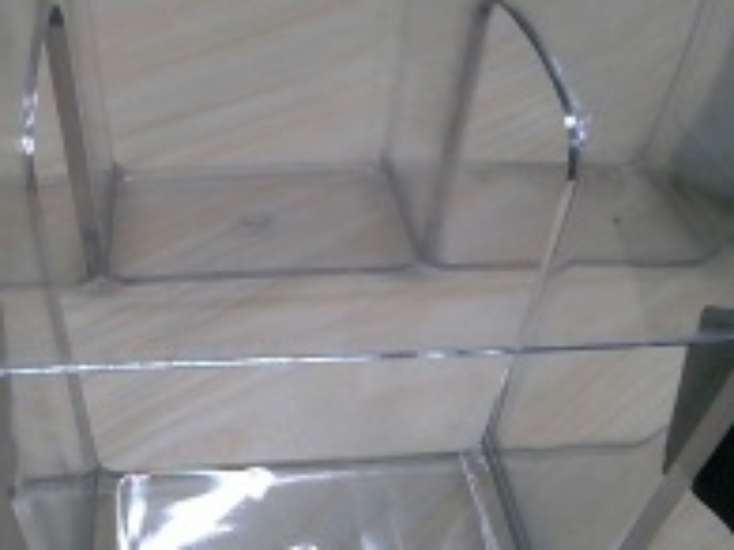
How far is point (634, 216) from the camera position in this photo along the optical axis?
0.239 feet

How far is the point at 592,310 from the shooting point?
0.079m

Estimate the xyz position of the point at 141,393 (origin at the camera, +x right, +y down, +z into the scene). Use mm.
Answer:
(-50, 26, 176)

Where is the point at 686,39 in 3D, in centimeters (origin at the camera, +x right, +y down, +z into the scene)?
(2.3, -1.7, 6.3)

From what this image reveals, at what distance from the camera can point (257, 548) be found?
0.499 feet

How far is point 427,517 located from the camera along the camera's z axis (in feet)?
0.529

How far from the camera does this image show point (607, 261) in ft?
0.248

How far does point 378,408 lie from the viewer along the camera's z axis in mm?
181

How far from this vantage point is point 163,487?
0.522 ft

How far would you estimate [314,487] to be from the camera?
16.3 centimetres

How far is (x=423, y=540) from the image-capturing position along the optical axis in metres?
0.157

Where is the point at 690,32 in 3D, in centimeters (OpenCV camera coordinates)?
(2.3, -1.8, 6.3)
